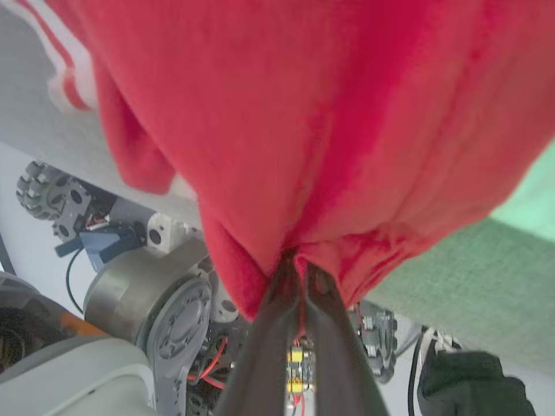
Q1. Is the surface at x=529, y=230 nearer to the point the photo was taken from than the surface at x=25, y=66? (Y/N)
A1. Y

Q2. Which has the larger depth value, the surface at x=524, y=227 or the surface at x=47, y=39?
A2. The surface at x=47, y=39

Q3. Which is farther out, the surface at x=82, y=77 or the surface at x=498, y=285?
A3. The surface at x=82, y=77

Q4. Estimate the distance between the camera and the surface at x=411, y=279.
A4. 11.5 cm

